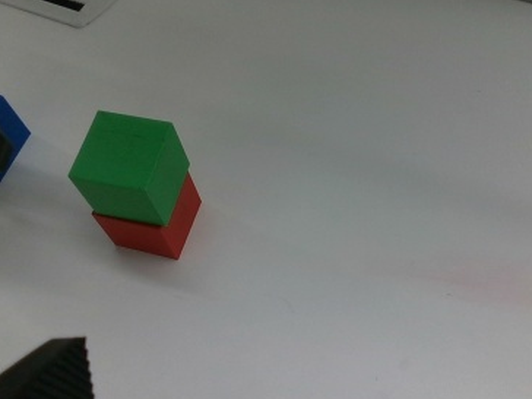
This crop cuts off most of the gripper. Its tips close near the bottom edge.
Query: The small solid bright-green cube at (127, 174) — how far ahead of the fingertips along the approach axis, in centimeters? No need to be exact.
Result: Along where the gripper points, the separation between its tips and the small solid bright-green cube at (127, 174) is 28 cm.
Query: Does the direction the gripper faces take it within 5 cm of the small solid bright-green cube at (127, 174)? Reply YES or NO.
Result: NO.
